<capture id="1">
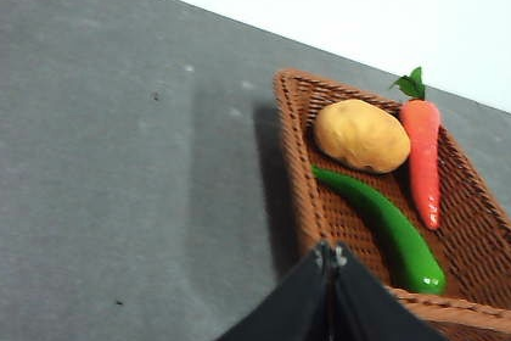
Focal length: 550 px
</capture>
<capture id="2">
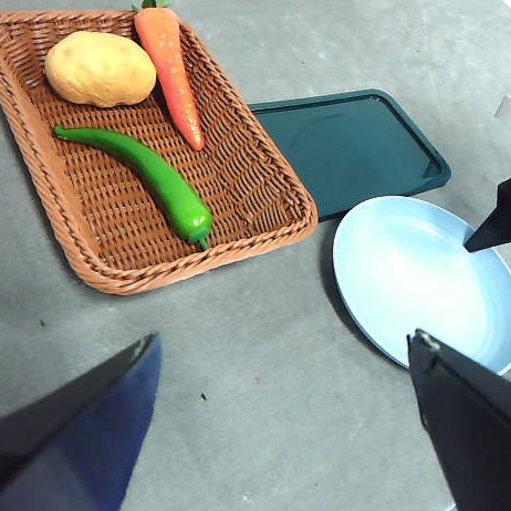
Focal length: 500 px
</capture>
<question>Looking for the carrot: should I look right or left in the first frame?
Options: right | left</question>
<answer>right</answer>
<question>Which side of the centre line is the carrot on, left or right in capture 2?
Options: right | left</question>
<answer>left</answer>
